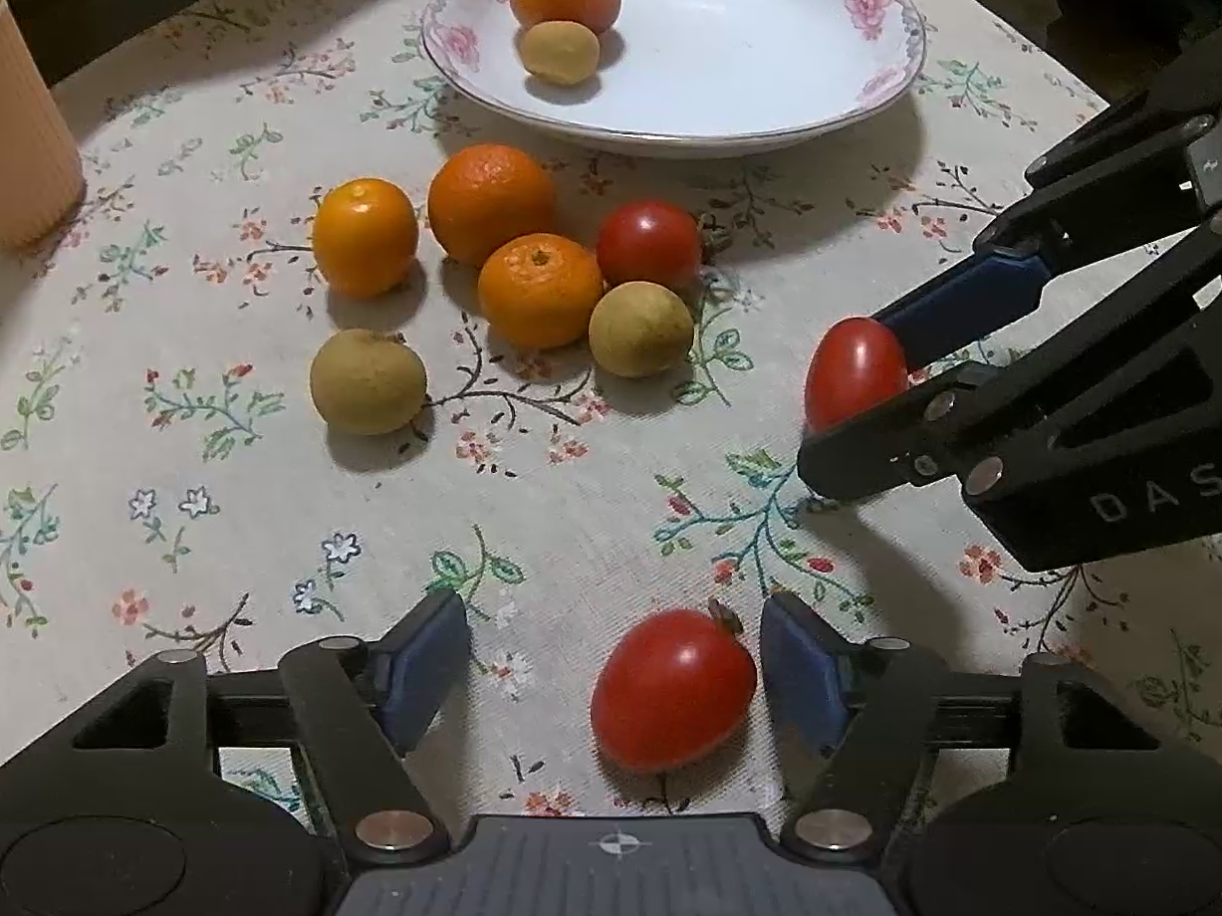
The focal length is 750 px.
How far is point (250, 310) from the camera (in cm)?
21.0
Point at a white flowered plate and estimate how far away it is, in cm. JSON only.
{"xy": [756, 37], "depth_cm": 26.3}
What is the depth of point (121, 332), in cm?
20.7
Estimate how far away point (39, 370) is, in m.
0.199
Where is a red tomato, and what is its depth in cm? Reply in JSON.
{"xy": [672, 688], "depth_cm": 13.4}
